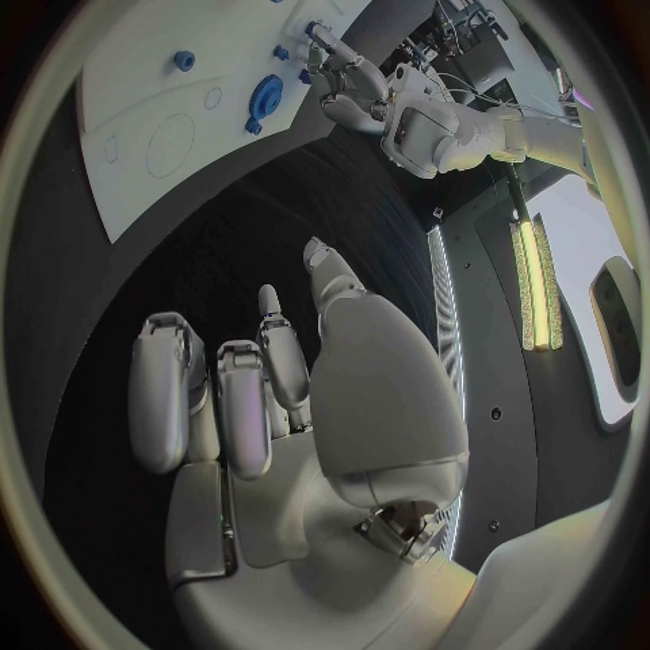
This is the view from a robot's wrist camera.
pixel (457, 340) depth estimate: 1.312 m
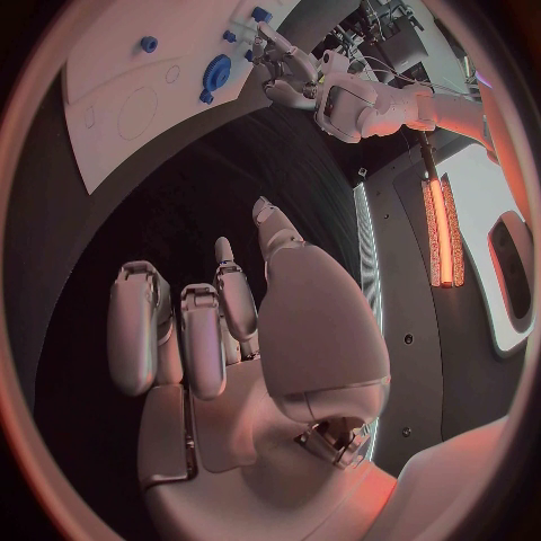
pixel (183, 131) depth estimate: 0.247 m
